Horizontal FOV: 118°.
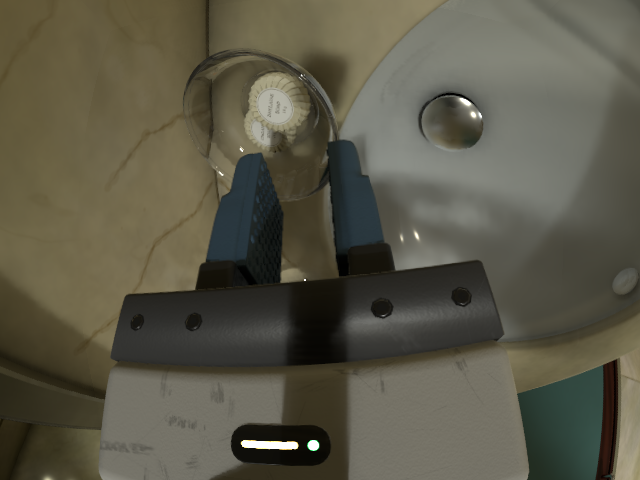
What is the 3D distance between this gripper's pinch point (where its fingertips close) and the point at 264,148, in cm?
9.6

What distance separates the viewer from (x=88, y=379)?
0.177 metres

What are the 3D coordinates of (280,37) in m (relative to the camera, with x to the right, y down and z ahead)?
(-0.024, -0.123, 0.159)

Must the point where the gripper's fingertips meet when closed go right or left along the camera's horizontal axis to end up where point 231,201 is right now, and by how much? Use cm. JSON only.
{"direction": "left", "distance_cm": 2.2}

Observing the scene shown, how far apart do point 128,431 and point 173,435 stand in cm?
1.3

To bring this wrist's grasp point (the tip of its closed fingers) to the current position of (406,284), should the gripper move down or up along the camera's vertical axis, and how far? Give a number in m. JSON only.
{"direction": "down", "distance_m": 0.034}

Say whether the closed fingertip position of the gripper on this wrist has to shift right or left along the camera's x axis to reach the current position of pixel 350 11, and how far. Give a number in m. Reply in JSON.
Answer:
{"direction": "right", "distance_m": 0.024}

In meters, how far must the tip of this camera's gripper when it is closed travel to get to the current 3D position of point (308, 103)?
0.064

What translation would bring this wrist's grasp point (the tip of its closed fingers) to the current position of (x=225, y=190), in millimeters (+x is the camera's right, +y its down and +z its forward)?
(-88, -25, 170)

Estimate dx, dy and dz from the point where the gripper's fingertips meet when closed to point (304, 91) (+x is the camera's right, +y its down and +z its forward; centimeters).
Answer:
(-0.1, -5.9, 3.1)

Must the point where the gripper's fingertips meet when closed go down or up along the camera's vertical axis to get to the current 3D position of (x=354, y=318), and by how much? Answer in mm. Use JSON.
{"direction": "down", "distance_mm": 41}

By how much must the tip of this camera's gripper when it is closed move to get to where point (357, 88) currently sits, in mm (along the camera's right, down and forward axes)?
(30, -68, 43)

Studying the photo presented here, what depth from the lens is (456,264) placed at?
66mm

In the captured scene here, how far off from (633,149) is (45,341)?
19.50 inches

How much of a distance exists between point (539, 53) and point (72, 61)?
0.330m

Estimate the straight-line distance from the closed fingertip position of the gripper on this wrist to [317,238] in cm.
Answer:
17.7

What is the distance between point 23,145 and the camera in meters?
0.083

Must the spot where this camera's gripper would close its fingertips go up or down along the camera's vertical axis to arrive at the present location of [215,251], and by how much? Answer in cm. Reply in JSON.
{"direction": "down", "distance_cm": 2.8}

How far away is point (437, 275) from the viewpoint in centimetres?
6.5

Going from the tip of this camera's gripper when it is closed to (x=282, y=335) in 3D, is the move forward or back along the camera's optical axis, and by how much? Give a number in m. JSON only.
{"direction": "back", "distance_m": 0.066}
